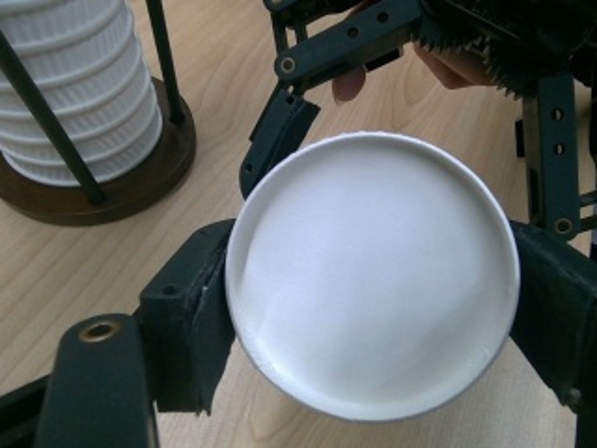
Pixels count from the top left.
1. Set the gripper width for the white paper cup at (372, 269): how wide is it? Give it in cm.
5.6 cm
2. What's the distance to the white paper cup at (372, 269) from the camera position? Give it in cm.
8.0 cm
